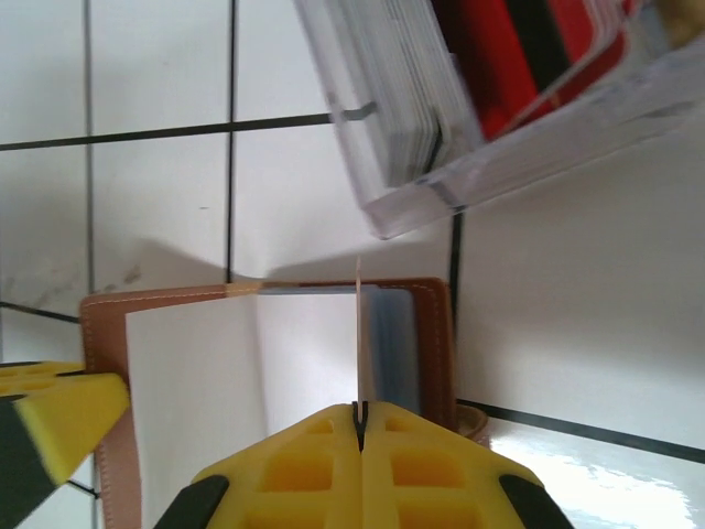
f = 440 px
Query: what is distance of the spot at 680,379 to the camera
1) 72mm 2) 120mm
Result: 2
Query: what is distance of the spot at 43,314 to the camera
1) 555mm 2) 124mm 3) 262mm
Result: 3
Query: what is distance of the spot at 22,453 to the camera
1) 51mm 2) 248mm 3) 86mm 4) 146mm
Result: 4
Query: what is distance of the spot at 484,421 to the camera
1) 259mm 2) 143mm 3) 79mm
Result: 2
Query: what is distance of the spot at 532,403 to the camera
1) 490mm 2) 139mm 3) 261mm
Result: 2
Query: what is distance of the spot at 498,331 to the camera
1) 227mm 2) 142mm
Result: 2
